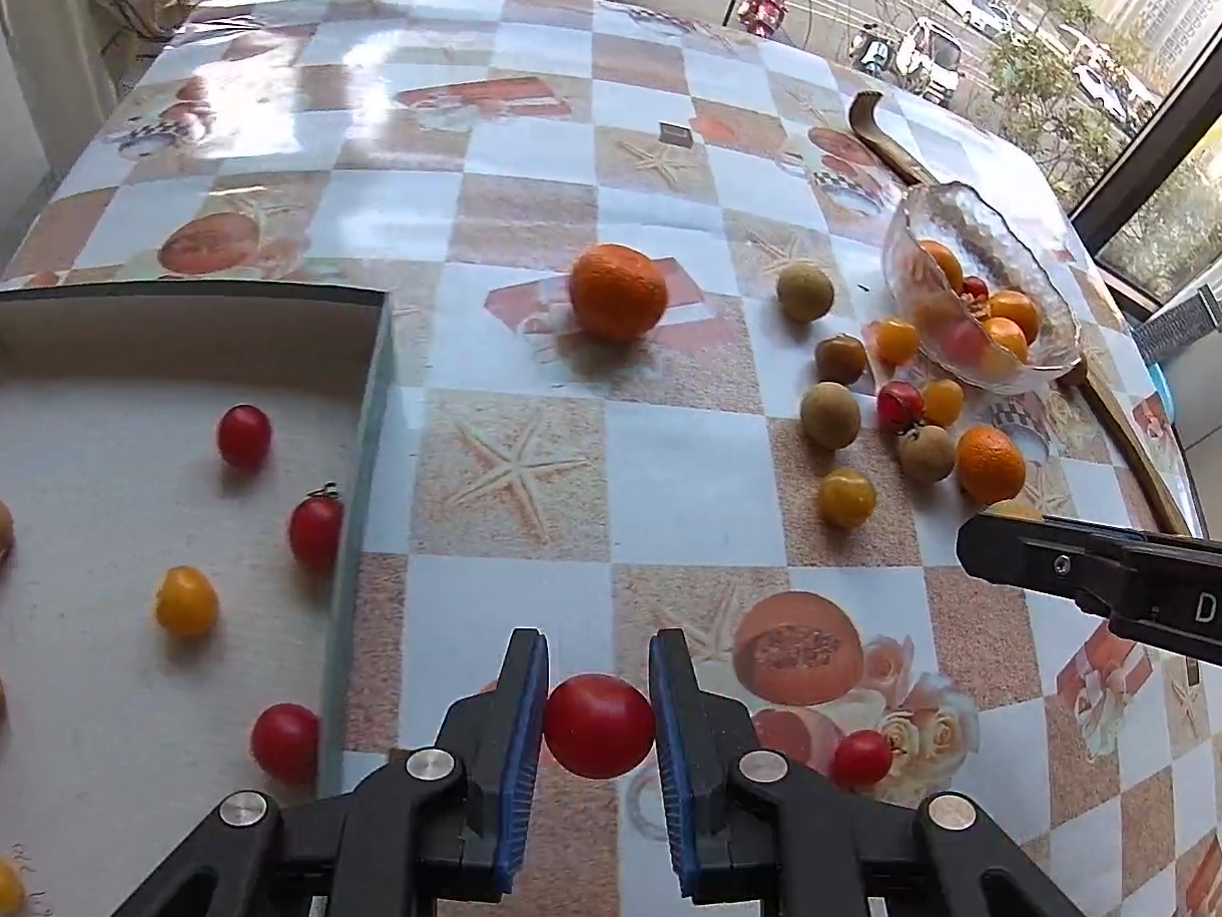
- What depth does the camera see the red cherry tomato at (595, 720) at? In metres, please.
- It's about 0.105 metres away.
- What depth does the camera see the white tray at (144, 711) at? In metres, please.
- It's about 0.146 metres away.
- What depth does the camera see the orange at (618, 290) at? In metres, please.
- It's about 0.220 metres away.
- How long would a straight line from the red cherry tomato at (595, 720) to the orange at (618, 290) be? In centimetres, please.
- Looks like 16.2 centimetres.
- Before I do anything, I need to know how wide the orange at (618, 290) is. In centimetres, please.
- Maybe 3.7 centimetres.
